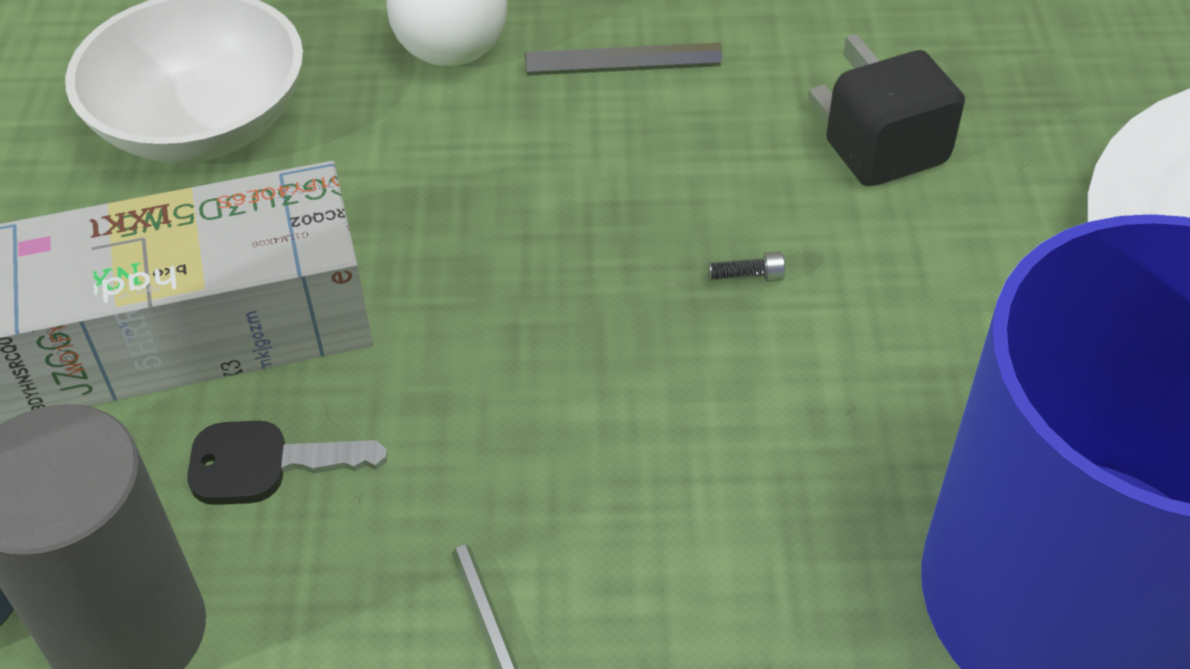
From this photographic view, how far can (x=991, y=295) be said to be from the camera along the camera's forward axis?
460mm

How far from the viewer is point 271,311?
426 millimetres

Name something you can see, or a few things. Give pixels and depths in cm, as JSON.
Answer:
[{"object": "plug", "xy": [890, 113], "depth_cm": 46.7}, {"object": "key", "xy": [264, 461], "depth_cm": 41.8}]

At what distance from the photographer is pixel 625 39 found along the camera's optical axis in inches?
21.36

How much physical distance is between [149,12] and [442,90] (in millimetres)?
107

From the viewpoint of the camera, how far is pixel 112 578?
33.7 centimetres

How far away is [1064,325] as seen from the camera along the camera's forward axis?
0.366 metres

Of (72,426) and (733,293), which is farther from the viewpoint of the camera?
(733,293)

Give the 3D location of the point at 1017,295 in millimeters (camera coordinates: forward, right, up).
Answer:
(333, 96, 9)

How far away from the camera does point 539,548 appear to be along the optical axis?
0.403 metres

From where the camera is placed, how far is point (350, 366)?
0.445m

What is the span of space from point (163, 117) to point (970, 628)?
1.057 ft

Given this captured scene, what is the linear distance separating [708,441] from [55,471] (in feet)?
0.594

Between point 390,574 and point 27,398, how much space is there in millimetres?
122

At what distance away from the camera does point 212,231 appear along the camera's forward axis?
1.408ft

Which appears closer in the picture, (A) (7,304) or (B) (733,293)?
(A) (7,304)

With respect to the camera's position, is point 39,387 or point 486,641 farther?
point 39,387

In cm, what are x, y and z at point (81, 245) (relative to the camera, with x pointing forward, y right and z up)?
(42.6, -14.9, 2.6)
